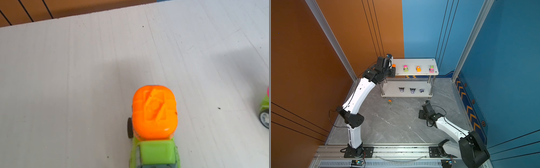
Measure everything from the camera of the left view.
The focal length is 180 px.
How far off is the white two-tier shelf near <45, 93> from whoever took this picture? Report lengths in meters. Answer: 0.156 m.
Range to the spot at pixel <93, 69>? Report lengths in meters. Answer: 0.163 m.
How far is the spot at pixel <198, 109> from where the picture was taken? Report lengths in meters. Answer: 0.132 m.
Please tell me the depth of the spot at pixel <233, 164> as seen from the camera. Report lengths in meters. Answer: 0.110 m.
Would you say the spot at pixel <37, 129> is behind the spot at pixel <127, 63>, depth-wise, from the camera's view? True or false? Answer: False.
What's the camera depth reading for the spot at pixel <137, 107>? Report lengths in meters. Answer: 0.099 m.
